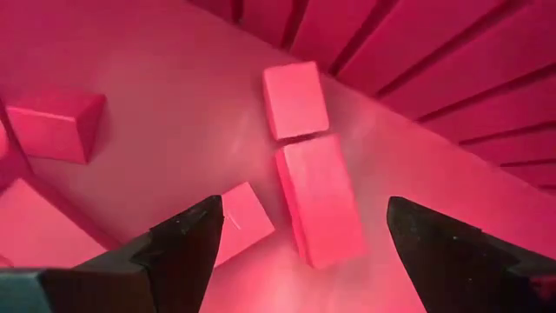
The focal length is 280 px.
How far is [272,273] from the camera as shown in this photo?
167 mm

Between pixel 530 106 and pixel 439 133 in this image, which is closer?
pixel 530 106

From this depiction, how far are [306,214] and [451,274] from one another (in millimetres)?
80

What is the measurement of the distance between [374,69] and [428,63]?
2.9 cm

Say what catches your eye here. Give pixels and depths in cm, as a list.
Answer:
- long red block [321,202]: 14.8 cm
- shorter red block [295,98]: 15.4 cm

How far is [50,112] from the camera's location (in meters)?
0.14

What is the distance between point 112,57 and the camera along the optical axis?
0.543 ft

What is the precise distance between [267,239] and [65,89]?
0.15 meters

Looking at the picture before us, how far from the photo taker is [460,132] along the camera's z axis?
0.18 meters

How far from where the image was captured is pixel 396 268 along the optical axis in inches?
7.05

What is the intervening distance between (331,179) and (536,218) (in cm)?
16.6

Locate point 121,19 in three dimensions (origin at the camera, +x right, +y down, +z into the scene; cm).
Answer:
(-9.6, -8.4, 16.8)

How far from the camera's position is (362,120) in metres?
0.19

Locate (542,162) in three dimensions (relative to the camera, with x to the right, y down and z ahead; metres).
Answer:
(0.158, 0.002, 0.168)

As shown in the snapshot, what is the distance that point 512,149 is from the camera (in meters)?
0.17

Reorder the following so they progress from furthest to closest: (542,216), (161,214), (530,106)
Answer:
1. (542,216)
2. (161,214)
3. (530,106)

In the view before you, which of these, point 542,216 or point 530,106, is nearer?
point 530,106

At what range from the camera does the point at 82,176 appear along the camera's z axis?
0.516ft
